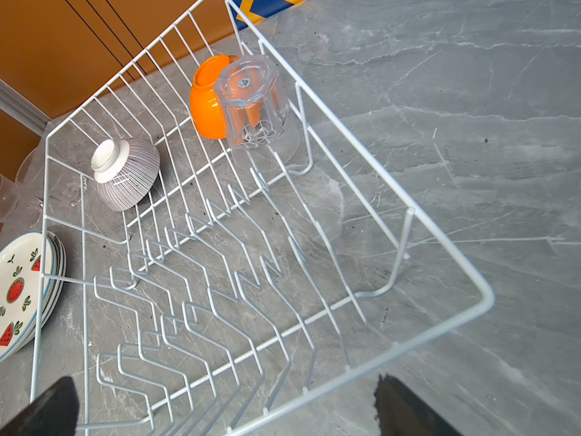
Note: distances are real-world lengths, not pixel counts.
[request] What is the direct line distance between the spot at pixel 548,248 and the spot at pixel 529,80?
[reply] 6.1 inches
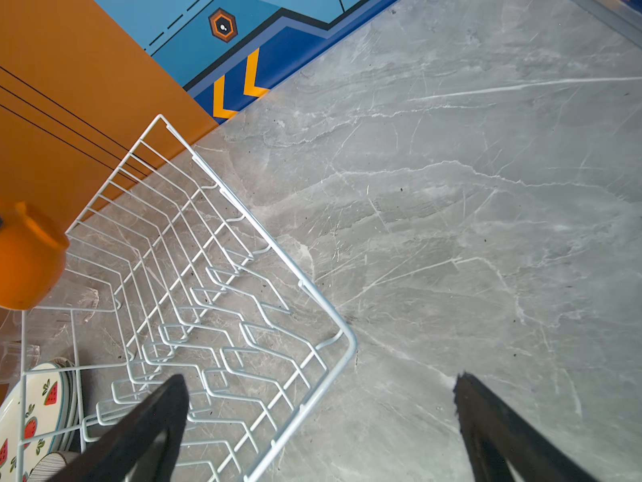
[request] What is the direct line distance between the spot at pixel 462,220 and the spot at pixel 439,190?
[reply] 1.6 inches
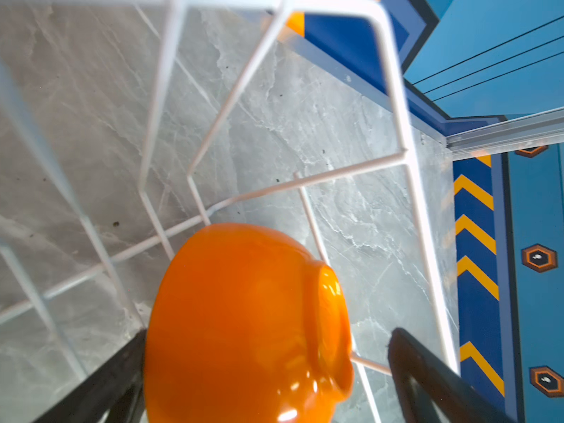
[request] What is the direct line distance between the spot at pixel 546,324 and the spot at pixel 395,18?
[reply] 21.4 inches
